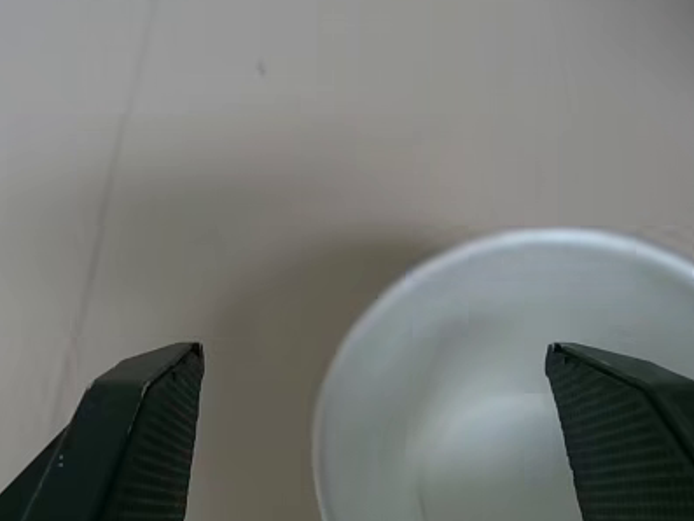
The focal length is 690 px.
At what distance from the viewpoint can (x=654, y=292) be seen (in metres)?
0.135

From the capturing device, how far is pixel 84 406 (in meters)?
0.074

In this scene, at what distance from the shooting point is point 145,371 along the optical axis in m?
0.082

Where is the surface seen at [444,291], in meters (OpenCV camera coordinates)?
(0.020, 0.006, 0.142)

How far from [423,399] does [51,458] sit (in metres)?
0.118

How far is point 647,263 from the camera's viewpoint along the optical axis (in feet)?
0.429

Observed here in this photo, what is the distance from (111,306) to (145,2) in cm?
13.2

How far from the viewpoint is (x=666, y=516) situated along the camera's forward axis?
0.236ft

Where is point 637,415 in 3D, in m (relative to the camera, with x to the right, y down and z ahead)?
(0.033, 0.018, 0.079)

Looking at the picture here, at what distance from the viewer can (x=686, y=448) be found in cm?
7.0

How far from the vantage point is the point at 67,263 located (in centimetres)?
24.3

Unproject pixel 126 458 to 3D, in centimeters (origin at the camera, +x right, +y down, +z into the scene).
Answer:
(-2.2, 2.0, 6.6)

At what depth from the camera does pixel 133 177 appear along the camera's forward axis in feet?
0.826

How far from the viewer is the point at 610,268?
134mm
